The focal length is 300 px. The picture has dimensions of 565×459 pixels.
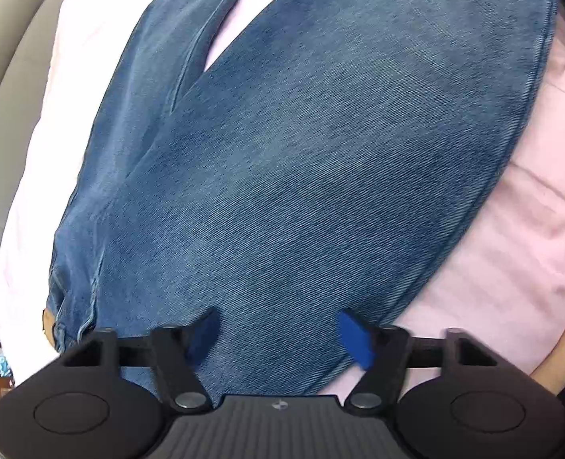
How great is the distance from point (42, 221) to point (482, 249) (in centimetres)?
55.6

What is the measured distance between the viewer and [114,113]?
0.290m

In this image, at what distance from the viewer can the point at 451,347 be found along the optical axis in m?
0.078

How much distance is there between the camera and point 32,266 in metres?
0.384

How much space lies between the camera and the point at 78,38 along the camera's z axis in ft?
1.635

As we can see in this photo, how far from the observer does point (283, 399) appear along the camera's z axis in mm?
61

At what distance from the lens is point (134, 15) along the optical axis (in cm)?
32.6

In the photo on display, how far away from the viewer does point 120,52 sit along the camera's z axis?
0.313 metres

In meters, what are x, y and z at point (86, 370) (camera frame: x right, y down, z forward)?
(-0.053, 0.038, 0.060)

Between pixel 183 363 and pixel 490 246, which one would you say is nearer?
pixel 183 363

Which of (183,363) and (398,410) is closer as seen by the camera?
(398,410)

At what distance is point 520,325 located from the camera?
0.338 feet

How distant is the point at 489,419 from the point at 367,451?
3.0 cm

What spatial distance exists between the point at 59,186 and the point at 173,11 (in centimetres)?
29.2

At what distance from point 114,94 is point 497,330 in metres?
0.431

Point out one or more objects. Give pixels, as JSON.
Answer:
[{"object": "jeans", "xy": [298, 175]}]

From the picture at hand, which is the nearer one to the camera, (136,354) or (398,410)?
(398,410)

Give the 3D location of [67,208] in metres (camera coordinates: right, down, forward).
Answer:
(-0.290, -0.031, 0.319)
